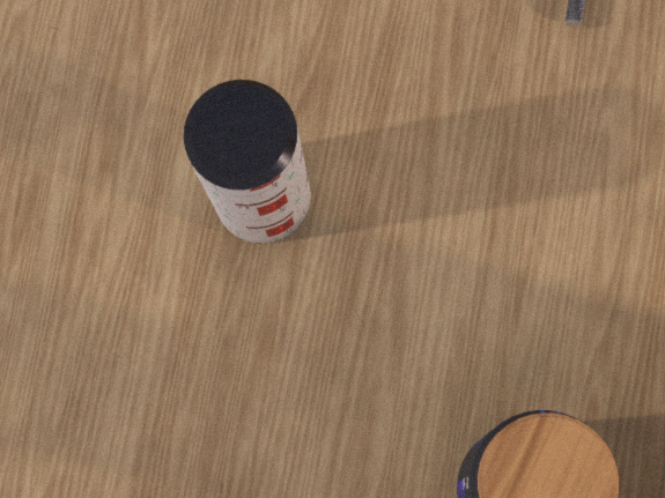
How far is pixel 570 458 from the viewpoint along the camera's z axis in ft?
1.99

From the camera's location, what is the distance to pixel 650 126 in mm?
773

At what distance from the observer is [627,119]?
2.541 feet

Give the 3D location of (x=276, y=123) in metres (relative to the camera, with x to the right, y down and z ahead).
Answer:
(-0.026, -0.058, 0.642)

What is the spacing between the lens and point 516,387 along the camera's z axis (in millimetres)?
748

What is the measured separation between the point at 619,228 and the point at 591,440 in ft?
0.62

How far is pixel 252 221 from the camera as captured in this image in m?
0.71

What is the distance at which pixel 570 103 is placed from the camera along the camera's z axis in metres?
0.78

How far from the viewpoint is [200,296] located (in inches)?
30.05

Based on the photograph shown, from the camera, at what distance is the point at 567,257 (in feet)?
2.50

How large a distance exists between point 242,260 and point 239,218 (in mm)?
65

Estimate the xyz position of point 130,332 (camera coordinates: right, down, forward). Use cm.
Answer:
(-11.1, 4.6, 76.1)

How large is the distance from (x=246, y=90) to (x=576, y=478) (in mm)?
229

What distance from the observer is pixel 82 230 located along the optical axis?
77.3 centimetres

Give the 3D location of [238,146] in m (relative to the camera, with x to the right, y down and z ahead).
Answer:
(-0.043, -0.047, 0.640)
